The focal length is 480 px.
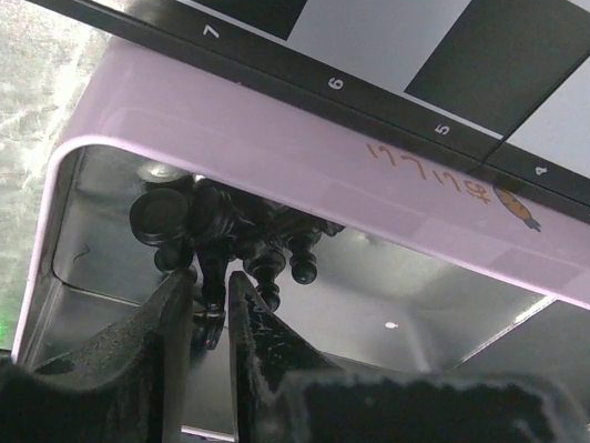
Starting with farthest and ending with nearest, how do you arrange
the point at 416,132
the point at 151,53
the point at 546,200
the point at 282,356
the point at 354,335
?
the point at 354,335
the point at 546,200
the point at 416,132
the point at 151,53
the point at 282,356

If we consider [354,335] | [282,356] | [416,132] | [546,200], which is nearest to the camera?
[282,356]

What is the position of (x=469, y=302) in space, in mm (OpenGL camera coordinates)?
(70, -33, -208)

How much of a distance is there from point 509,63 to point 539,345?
13.4cm

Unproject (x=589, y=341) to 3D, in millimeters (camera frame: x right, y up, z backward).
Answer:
(106, -43, -189)

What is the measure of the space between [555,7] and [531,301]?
0.133m

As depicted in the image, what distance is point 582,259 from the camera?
142mm

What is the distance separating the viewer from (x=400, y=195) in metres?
0.118

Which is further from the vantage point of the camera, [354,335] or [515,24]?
[354,335]

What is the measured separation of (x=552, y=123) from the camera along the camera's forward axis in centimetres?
13.0

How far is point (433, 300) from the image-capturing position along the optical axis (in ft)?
0.674

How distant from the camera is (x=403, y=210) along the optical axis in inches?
4.47

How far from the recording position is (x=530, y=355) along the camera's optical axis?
0.210 m

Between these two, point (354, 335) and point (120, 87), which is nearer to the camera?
point (120, 87)

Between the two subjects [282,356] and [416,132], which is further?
[416,132]

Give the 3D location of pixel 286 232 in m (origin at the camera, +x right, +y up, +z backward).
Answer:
(-0.003, -0.004, -0.154)

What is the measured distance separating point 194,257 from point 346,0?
0.281ft

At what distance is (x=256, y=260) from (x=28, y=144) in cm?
8.1

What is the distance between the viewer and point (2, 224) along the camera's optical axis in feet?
0.525

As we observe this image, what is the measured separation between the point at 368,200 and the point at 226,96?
4.0cm

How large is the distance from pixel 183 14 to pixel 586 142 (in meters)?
0.108

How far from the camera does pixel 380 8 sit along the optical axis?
0.345 ft

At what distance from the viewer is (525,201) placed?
0.492 ft
